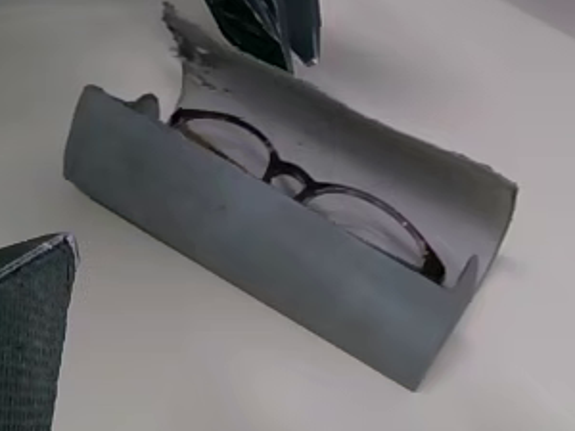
When you look at this photo, can you tell me which of the two, the spot at pixel (221, 48) or the spot at pixel (255, 209), is positioned farther away from the camera that took it?
spot at pixel (221, 48)
When you look at this photo, can you tell me which of the two, the spot at pixel (238, 90) or the spot at pixel (307, 249), is positioned farther away from the camera that took it?
spot at pixel (238, 90)
When you look at this photo, can you tell me which of the two, the spot at pixel (305, 309) or the spot at pixel (275, 8), is positioned farther away from the camera that took it?
spot at pixel (275, 8)
Is the spot at pixel (416, 261) less than 0.14 metres from the camera?
No
If I drew a straight line from the spot at pixel (307, 249) to the spot at pixel (255, 209), how long would it be (m)? Number only.
0.022
How far from the spot at pixel (221, 48) is the spot at pixel (416, 261) (m)? Number only.
0.124
